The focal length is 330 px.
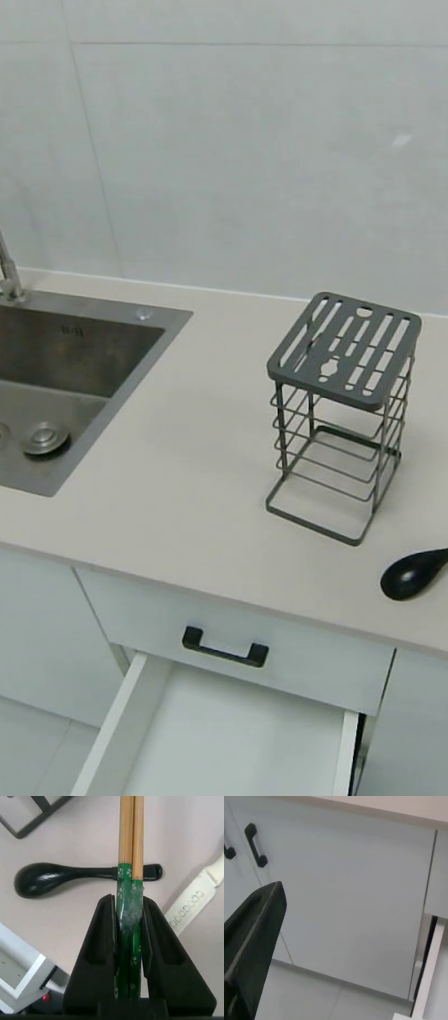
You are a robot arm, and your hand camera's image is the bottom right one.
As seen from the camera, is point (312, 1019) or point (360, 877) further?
point (312, 1019)

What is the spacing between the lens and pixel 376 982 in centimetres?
96.3

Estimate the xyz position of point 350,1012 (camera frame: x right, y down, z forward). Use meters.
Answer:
(0.046, 0.339, 1.071)

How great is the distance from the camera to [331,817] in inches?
21.58

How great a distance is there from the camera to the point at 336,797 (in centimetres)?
51.0

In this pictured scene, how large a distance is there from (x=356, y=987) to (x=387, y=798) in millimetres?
758

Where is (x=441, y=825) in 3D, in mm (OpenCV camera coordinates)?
(152, -121, 461)

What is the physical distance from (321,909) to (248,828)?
24.4 centimetres

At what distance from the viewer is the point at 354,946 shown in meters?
0.851

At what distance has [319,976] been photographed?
115.6cm

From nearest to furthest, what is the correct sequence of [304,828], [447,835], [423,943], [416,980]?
[447,835] → [304,828] → [423,943] → [416,980]

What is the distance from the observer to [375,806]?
489mm

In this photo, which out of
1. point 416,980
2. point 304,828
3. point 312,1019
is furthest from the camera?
point 312,1019

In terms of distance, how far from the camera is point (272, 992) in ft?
3.742

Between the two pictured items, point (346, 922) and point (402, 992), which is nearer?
point (346, 922)

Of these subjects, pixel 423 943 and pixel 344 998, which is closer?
pixel 423 943

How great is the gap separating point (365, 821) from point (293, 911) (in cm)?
36.8

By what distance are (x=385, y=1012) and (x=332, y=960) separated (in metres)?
0.274

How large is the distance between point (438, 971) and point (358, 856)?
0.347 metres

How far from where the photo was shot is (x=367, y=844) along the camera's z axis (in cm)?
56.4

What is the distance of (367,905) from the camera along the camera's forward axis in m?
0.700

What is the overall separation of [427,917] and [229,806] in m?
0.433

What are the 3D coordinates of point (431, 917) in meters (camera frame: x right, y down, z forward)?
(0.195, 0.019, 0.660)
